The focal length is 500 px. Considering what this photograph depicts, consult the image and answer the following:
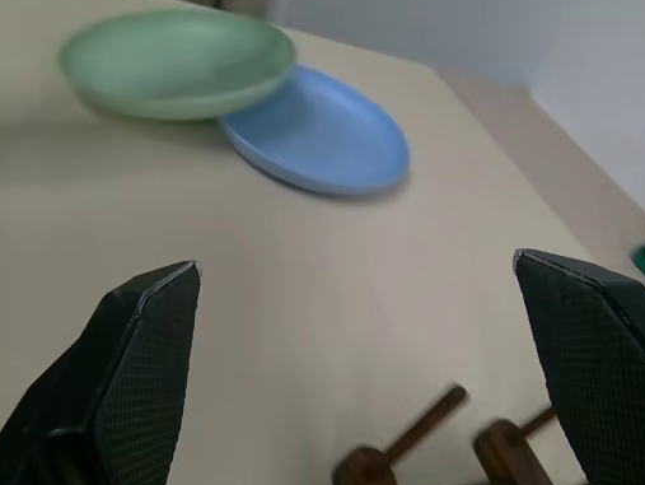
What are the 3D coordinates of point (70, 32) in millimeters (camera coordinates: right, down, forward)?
(-229, -191, 448)

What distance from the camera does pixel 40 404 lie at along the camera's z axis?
2.31 inches

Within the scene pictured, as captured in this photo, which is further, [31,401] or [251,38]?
[251,38]

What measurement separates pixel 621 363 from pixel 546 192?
56.6 centimetres

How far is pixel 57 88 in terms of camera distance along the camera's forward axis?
1.248 ft

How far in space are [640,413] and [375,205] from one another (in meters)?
0.363

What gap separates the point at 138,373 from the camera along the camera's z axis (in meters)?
0.068

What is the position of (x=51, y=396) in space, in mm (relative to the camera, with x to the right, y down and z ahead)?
(-33, 19, 59)

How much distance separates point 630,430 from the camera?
2.66 inches

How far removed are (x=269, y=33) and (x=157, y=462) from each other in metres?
0.479

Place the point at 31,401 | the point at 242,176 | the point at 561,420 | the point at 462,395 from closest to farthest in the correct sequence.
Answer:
the point at 31,401 < the point at 561,420 < the point at 462,395 < the point at 242,176

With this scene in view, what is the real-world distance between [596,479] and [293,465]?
188 millimetres

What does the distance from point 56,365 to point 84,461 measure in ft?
0.043

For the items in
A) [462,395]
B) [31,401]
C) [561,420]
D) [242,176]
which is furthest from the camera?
[242,176]

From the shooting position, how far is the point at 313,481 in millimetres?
239

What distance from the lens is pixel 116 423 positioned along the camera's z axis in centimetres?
6.2

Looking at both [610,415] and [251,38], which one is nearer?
[610,415]

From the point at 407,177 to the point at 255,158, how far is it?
0.164 meters

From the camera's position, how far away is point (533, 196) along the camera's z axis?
55.9 centimetres

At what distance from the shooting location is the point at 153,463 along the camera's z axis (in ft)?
0.239

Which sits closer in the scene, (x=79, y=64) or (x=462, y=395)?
(x=462, y=395)

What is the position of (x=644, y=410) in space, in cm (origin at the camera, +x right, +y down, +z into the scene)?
(4.1, 2.2, 6.5)

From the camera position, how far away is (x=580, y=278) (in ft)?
0.264
